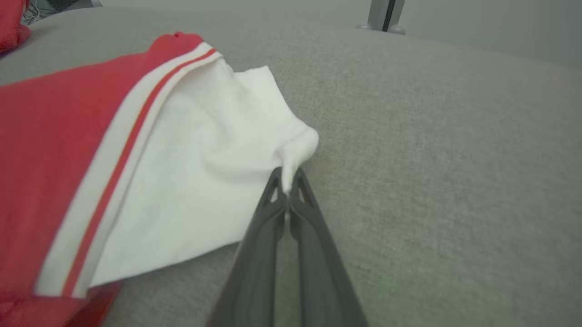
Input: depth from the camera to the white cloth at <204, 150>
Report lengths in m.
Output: 0.121
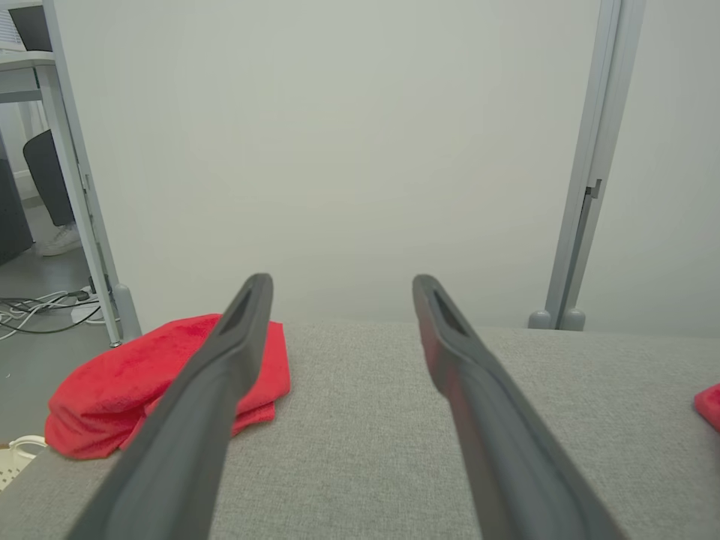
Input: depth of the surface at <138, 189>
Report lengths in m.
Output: 0.772
